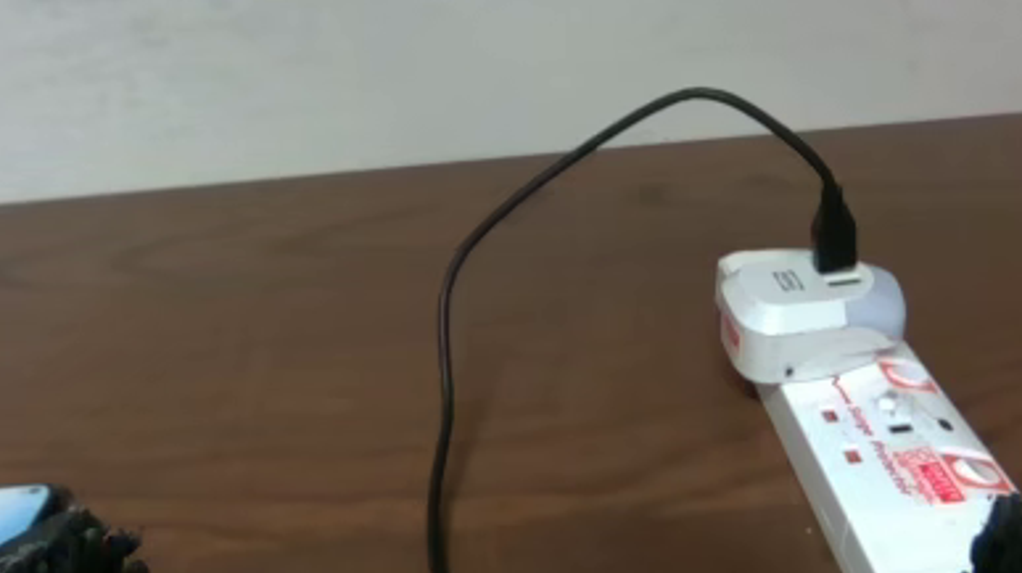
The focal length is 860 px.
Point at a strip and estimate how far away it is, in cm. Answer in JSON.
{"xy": [878, 466], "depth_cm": 29.5}
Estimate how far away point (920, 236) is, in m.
0.470
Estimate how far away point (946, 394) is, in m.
0.358
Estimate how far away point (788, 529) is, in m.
0.306
